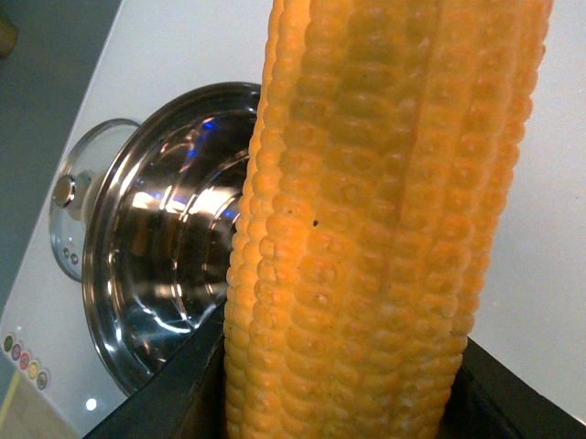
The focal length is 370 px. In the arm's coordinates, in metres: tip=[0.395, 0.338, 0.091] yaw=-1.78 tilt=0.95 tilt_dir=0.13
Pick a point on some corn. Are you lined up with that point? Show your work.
Corn: pixel (367, 230)
Where the gripper would land if lowered straight down: (321, 305)
Offset right in the picture ~ 0.023 m
Offset up in the picture ~ 0.006 m
Picture right, in the arm's axes = (cos(yaw), sin(yaw)) = (cos(-1.78), sin(-1.78)) = (-0.208, -0.978)
Picture up, in the arm's axes = (-sin(yaw), cos(yaw)) = (0.978, -0.208)
Move = offset right * picture right + offset up * picture up = 0.023 * (-0.208, -0.978) + 0.006 * (0.978, -0.208) = (0.001, -0.024) m
Target = tip + move = (0.395, 0.338) + (0.001, -0.024) = (0.396, 0.314) m
Length of the move = sqrt(0.001**2 + (-0.024)**2) = 0.024 m
Lined up (within 0.02 m)? 0.024 >= 0.02, so no
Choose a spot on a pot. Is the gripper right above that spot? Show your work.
Pot: pixel (157, 246)
Where the gripper would land if lowered straight down: (321, 305)
Offset right in the picture ~ -0.227 m
Offset up in the picture ~ 0.085 m
Picture right, in the arm's axes = (cos(yaw), sin(yaw)) = (cos(-1.78), sin(-1.78)) = (-0.208, -0.978)
Picture up, in the arm's axes = (-sin(yaw), cos(yaw)) = (0.978, -0.208)
Move = offset right * picture right + offset up * picture up = -0.227 * (-0.208, -0.978) + 0.085 * (0.978, -0.208) = (0.130, 0.204) m
Target = tip + move = (0.395, 0.338) + (0.130, 0.204) = (0.525, 0.542) m
Length of the move = sqrt(0.130**2 + 0.204**2) = 0.242 m
Lined up (within 0.02 m)? 0.242 >= 0.02, so no
